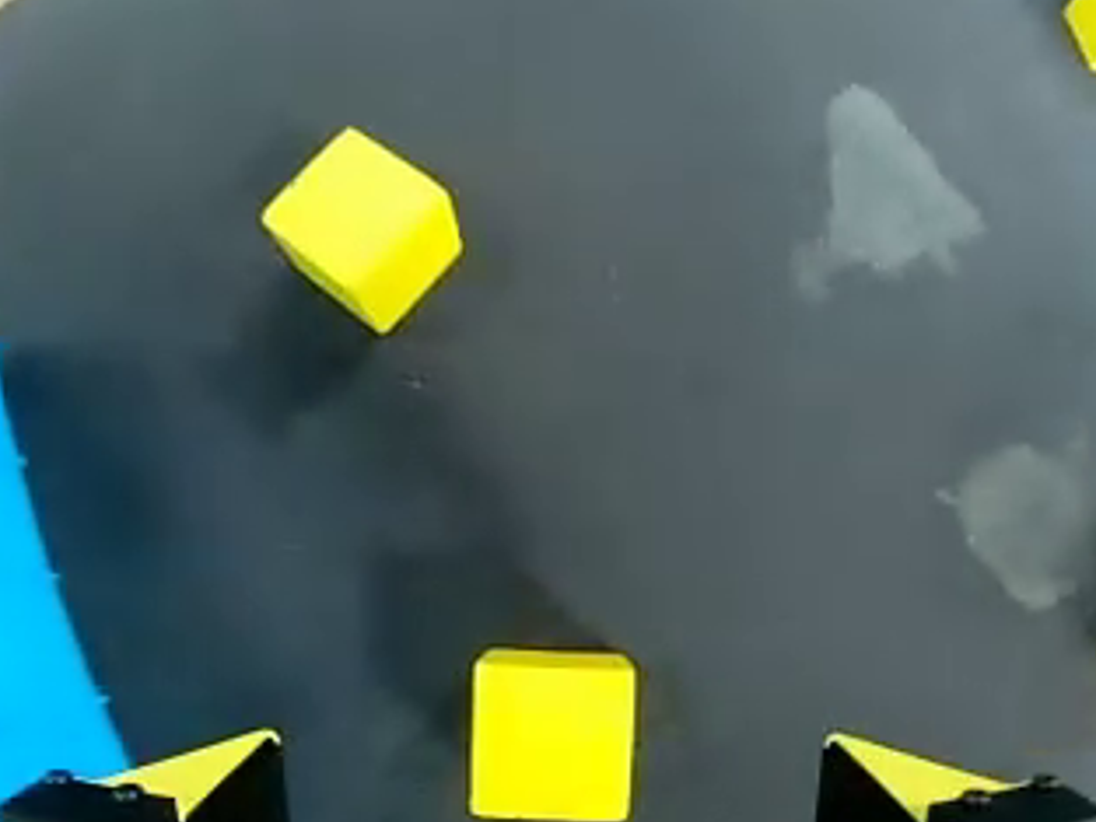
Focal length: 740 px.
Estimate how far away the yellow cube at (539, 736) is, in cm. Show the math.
Real size ≈ 3.0 cm
Opposite edges: (471, 734), (635, 740)
Apparent size = sqrt((635 - 471)^2 + (740 - 734)^2) = 164 px
Distance = focal length * real size / apparent size = 740 * 3.0 / 164 = 13.5 cm
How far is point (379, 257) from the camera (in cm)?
14.5
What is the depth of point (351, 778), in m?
0.157
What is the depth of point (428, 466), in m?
0.167
